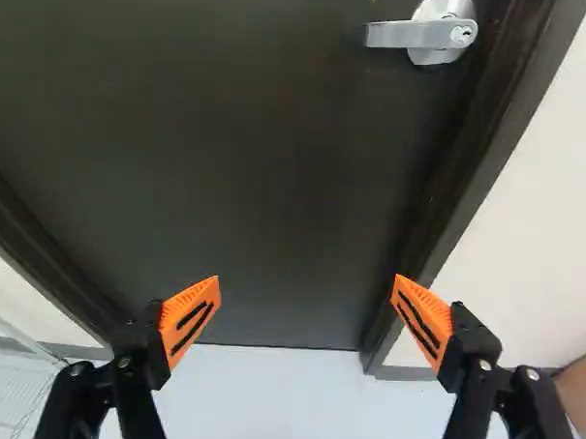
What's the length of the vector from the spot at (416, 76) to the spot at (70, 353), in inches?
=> 53.5 in
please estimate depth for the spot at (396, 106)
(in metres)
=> 0.360 m
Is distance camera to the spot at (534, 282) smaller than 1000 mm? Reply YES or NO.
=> YES
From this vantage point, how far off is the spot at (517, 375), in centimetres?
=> 9.4 cm
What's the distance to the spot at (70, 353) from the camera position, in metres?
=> 0.859 m
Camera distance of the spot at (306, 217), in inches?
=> 19.8 in
